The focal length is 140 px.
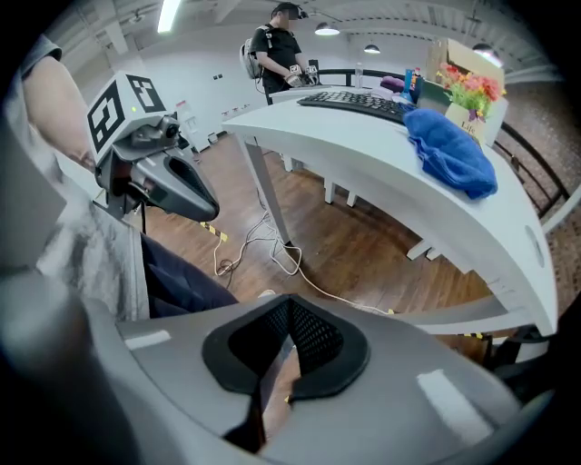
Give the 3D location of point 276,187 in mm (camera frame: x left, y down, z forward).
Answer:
(135, -389, 1244)

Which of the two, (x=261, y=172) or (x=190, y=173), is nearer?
(x=190, y=173)

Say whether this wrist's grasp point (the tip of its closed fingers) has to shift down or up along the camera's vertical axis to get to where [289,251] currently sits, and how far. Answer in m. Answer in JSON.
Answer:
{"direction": "down", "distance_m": 0.087}

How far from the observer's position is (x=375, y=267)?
726 millimetres

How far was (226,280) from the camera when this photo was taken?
804 mm

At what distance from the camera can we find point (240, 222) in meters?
1.06

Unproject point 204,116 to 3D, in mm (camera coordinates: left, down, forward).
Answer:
(1725, -2253, 2009)

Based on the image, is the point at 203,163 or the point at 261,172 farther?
the point at 203,163

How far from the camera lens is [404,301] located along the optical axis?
1.914ft

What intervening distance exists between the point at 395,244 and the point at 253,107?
3.84 meters

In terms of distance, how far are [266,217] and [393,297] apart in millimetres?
999

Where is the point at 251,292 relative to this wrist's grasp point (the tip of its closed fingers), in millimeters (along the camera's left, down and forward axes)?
(222, 322, 641)

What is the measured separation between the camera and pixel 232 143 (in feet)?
7.21

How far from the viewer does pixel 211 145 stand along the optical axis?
2363 millimetres

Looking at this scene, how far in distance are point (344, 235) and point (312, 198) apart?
0.41 m

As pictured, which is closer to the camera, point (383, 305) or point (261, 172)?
point (261, 172)

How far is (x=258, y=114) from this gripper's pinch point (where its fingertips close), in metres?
0.41

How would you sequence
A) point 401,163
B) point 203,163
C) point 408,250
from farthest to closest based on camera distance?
point 203,163
point 408,250
point 401,163

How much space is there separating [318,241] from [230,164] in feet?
5.25

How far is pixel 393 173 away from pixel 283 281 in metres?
0.76

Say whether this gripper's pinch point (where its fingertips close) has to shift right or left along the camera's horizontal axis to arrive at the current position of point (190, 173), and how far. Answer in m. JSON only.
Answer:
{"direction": "left", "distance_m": 0.117}

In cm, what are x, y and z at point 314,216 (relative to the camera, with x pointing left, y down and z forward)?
(-17.3, -9.2, 99.1)

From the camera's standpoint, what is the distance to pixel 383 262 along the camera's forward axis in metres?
0.73

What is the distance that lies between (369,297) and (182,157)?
0.89 metres

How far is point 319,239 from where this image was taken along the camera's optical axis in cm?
88.6

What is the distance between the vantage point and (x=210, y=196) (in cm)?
14.8

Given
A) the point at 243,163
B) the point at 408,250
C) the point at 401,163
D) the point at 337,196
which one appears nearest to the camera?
the point at 401,163
